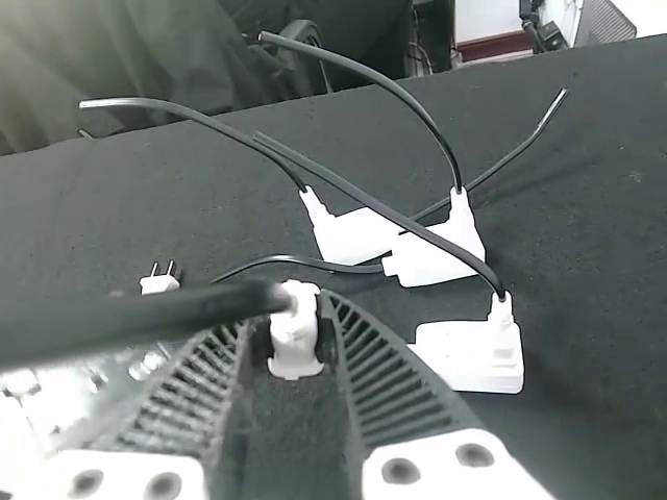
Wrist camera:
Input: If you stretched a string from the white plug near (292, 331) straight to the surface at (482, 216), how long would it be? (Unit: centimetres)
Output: I get 20.9 cm.
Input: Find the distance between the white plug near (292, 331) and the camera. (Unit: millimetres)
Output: Depth: 117 mm.
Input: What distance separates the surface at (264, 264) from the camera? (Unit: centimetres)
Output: The surface at (264, 264) sits about 31.4 cm away.
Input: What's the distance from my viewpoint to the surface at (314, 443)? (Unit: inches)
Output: Maybe 9.1 in.
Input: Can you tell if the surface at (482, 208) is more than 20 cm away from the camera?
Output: yes
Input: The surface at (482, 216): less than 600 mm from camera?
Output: yes
